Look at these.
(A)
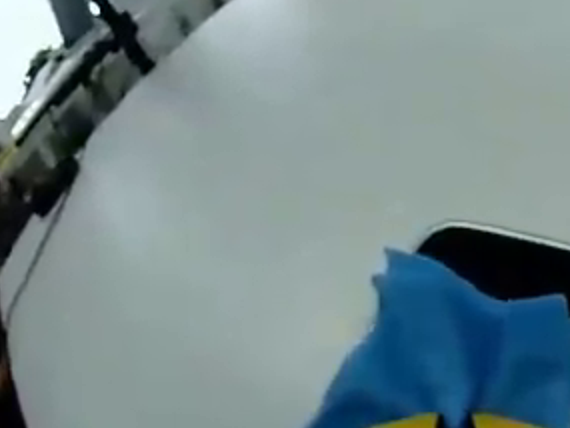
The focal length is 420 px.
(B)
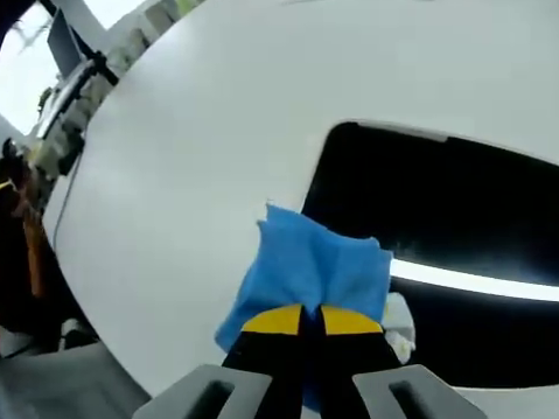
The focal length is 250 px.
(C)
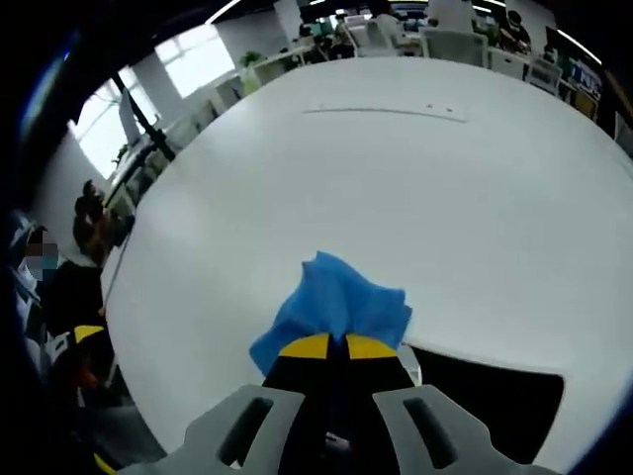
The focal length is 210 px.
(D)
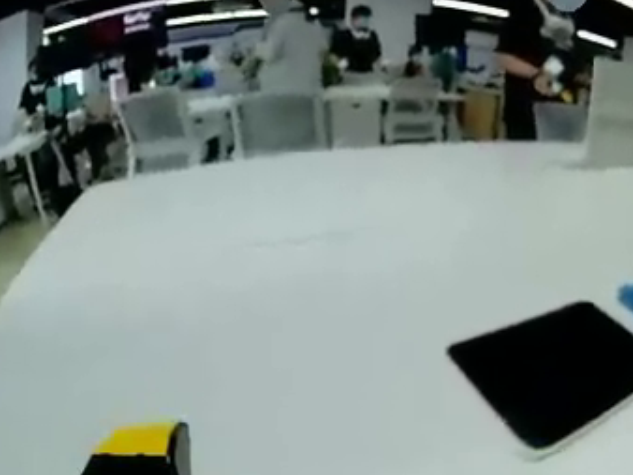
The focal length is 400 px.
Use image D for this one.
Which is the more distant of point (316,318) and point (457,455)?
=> point (316,318)
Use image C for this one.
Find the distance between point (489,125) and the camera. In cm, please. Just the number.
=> 21.2
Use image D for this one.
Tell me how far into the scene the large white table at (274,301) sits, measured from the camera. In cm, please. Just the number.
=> 51.0
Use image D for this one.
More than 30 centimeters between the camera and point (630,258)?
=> yep
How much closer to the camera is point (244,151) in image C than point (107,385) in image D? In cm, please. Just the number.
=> 5.3
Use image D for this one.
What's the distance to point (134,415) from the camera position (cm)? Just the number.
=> 34.1
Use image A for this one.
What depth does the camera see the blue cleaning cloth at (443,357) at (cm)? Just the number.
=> 10.8
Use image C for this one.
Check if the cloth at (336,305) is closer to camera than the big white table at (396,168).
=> yep
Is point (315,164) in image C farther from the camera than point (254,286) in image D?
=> nope
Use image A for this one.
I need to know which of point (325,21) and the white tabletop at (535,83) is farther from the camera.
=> point (325,21)
